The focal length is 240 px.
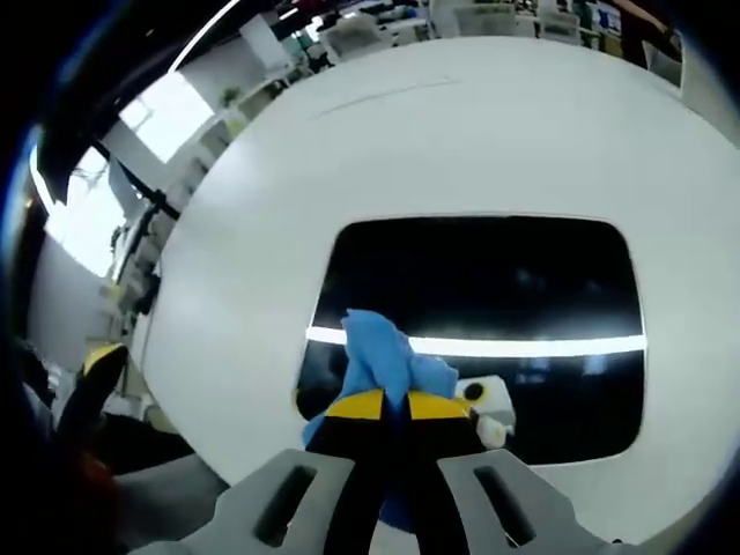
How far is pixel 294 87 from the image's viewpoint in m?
0.756

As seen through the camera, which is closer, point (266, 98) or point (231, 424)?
point (231, 424)

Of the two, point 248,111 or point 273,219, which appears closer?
point 273,219

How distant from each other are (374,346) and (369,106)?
1.257 ft

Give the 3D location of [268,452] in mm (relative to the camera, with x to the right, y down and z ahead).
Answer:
(-89, 132, 140)

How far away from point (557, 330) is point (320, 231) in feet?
0.665

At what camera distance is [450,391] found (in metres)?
0.111

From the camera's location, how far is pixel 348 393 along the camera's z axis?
113 millimetres

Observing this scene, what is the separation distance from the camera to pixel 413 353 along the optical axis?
118 millimetres

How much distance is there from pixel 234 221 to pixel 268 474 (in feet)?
1.160

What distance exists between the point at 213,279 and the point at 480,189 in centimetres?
31.9

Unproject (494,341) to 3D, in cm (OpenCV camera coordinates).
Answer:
(6.1, 3.2, 12.3)

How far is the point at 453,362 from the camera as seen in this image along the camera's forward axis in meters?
0.127

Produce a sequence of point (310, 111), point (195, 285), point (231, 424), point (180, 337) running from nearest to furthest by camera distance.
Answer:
1. point (231, 424)
2. point (180, 337)
3. point (195, 285)
4. point (310, 111)

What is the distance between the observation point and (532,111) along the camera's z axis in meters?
0.202

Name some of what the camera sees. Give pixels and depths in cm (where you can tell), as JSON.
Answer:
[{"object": "white round bench", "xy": [463, 127], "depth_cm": 22.0}, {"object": "crumpled blue cleaning cloth", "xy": [382, 355], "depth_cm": 11.3}, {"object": "dark rectangular mirror", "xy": [487, 300]}]

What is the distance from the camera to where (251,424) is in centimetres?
15.5

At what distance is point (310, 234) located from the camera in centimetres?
22.0
